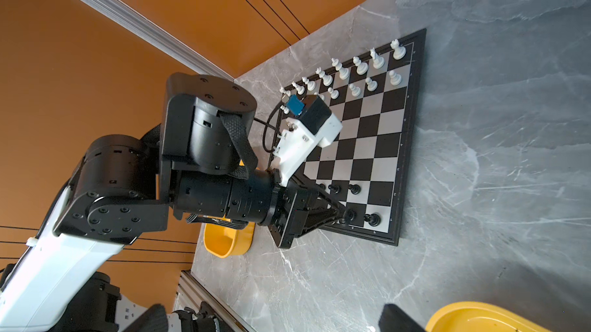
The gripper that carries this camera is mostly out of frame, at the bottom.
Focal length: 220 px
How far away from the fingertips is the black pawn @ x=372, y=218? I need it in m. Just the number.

0.268

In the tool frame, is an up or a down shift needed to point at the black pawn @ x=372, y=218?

down

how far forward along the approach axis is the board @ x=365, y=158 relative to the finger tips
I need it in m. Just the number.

0.286

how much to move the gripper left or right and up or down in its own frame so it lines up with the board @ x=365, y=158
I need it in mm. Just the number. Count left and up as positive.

-159, -34

